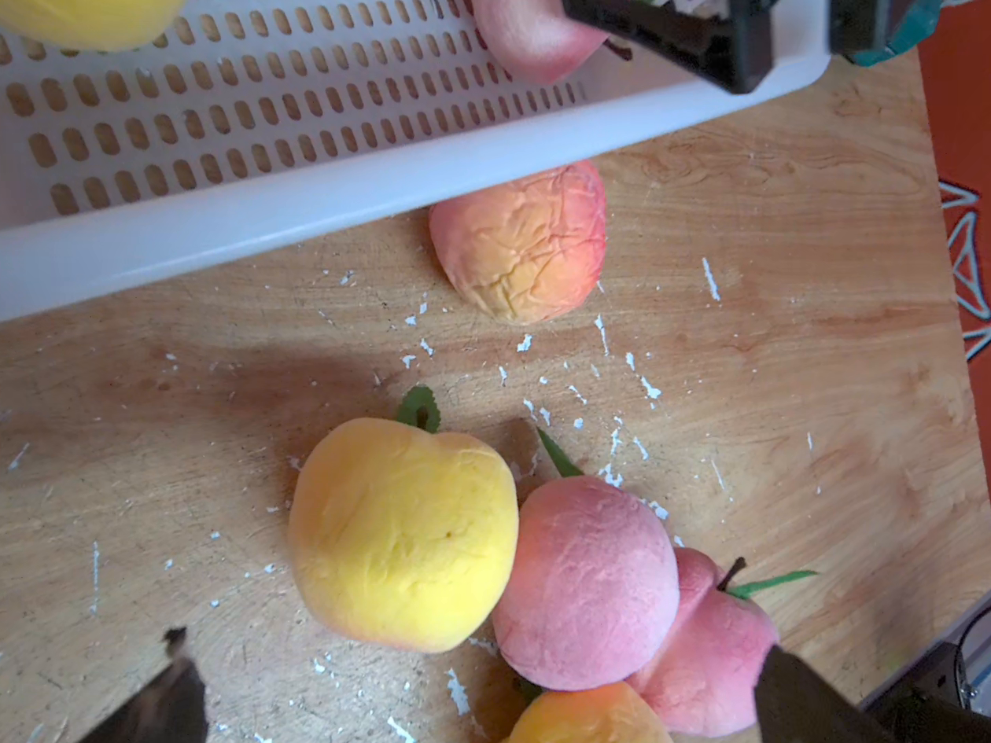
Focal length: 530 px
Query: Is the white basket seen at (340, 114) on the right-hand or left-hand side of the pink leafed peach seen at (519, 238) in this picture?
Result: left
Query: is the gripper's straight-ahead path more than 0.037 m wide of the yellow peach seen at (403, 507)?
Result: no
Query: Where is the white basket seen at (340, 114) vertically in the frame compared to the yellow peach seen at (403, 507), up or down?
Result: up
